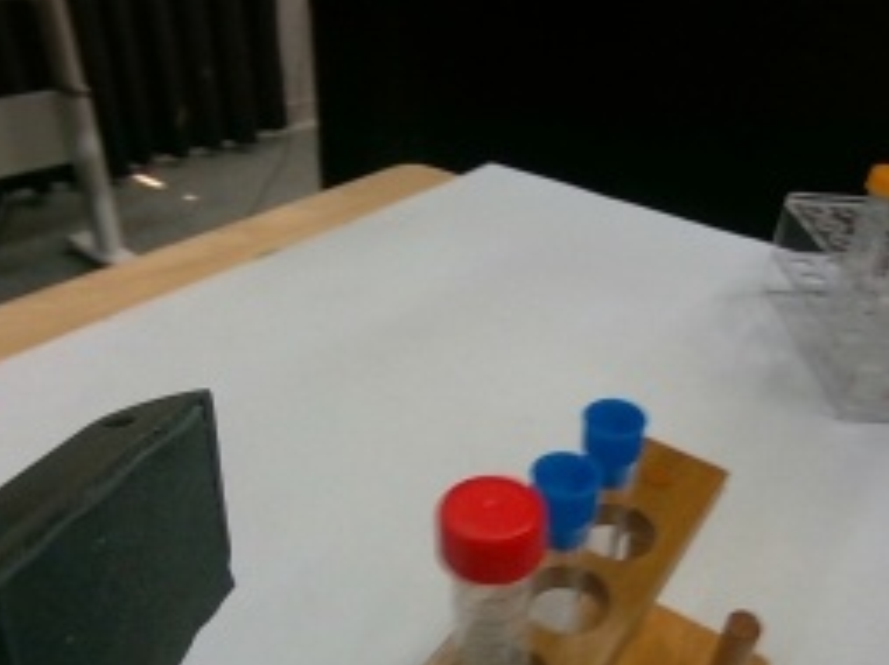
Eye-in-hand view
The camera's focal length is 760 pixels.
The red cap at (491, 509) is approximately 2cm in width.
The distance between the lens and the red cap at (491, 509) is 15cm.
